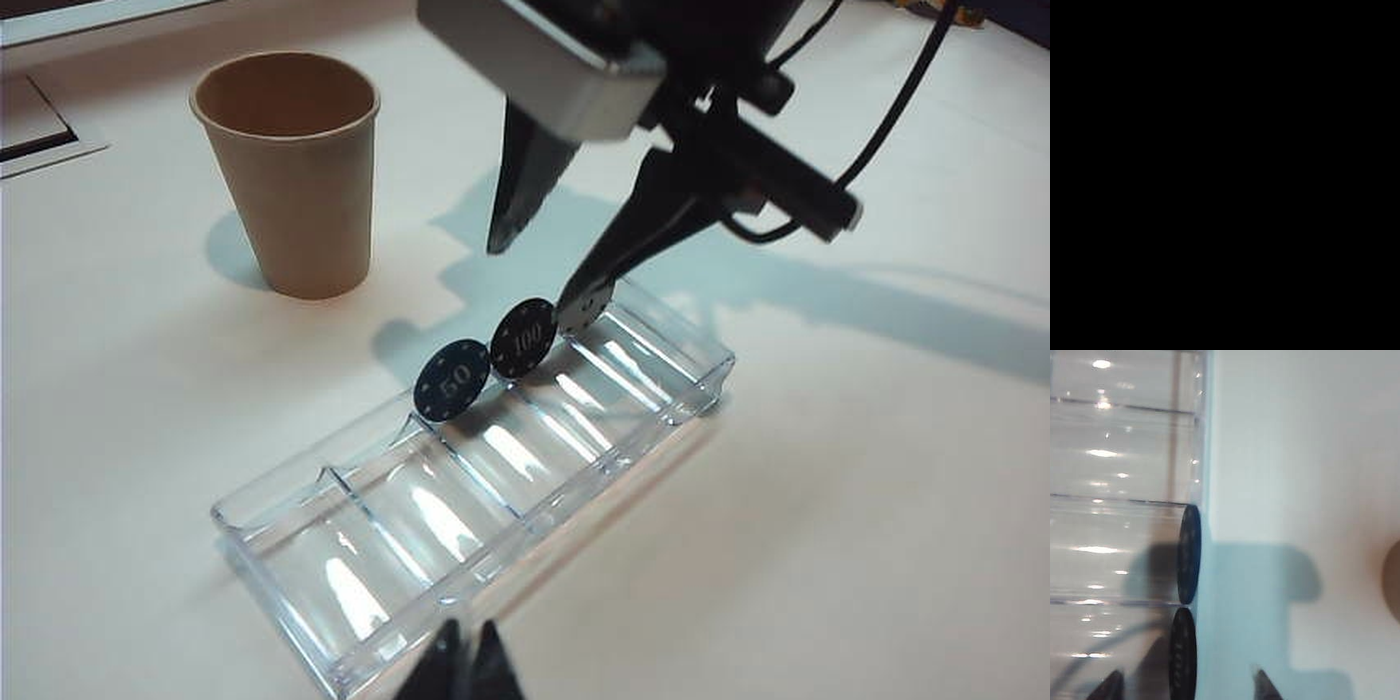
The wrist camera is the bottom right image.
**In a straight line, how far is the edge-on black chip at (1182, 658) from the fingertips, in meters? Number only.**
0.034

